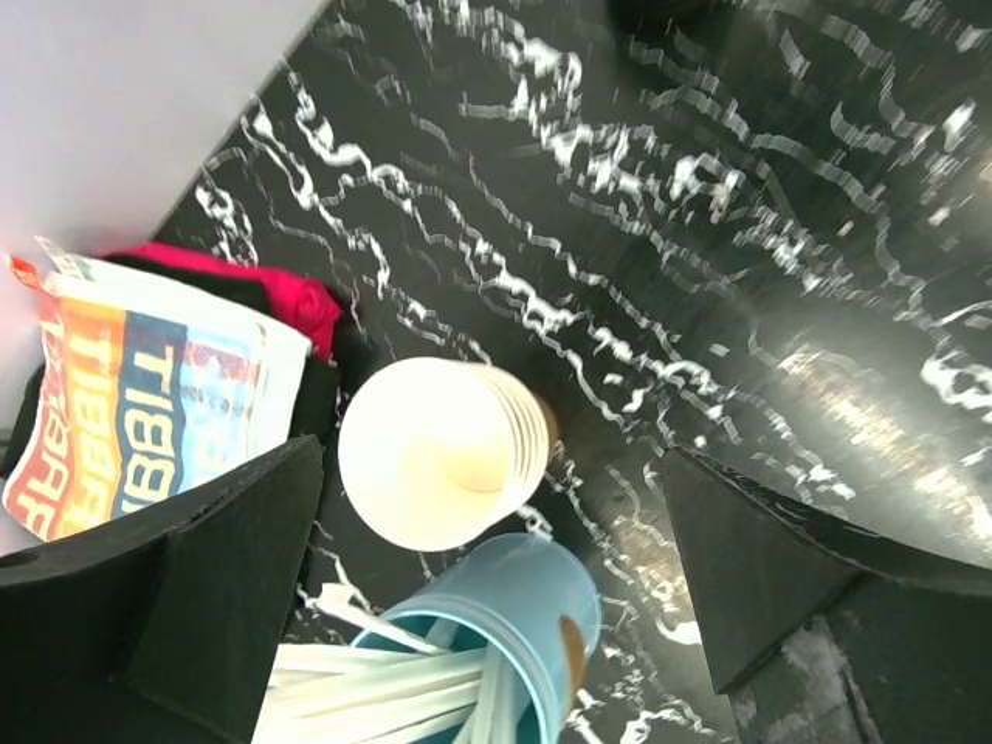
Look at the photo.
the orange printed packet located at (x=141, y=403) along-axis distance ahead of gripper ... 194 mm
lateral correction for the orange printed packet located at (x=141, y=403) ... 268 mm left
